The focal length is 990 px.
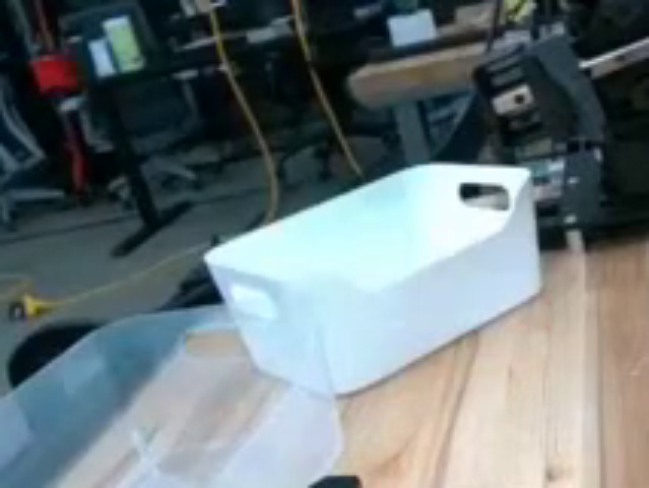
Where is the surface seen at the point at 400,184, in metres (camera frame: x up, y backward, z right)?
(0.044, -0.753, 0.060)

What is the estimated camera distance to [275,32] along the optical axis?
14.914 feet

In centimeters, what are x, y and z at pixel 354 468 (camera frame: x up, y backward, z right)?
(-11.6, -51.0, 1.6)

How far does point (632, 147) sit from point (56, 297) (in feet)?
11.875

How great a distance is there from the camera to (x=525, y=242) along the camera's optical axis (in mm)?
650

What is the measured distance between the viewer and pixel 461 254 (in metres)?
0.620

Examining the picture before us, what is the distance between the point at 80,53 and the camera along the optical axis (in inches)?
184.31

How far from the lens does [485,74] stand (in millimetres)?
572

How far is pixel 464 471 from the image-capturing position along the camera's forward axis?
1.551ft

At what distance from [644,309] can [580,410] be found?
12.3 centimetres

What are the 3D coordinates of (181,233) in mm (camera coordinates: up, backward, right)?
(34, -4479, -592)

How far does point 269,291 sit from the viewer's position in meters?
0.601

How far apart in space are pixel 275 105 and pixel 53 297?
1.337 metres

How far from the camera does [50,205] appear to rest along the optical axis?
17.619ft

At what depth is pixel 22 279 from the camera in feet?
14.750
